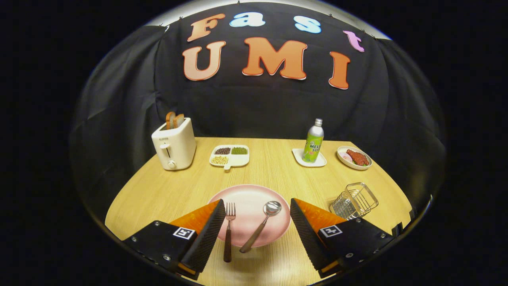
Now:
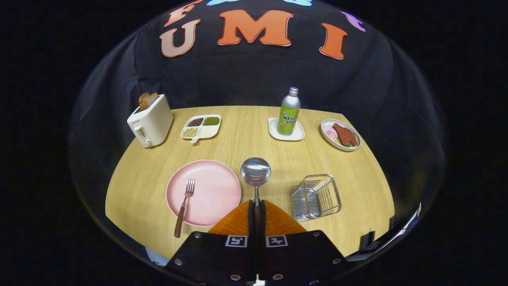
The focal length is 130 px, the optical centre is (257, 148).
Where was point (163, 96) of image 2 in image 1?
[190, 119]
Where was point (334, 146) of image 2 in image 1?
[351, 168]
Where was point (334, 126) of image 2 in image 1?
[347, 152]
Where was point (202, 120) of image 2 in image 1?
[229, 149]
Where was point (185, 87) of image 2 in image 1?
[205, 117]
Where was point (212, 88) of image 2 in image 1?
[233, 120]
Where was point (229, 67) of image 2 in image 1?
[252, 101]
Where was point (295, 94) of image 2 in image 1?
[320, 125]
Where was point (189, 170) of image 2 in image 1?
[228, 194]
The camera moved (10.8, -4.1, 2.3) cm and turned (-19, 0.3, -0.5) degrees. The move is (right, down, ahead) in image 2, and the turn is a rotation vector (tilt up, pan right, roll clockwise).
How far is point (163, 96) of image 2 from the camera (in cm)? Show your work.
Match in image 1: (190, 119)
Lens distortion: too large to triangulate
Depth by eye ≈ 39.8 cm
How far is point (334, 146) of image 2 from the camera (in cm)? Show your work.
Match in image 1: (351, 168)
Lens distortion: too large to triangulate
Depth by eye ≈ 42.2 cm
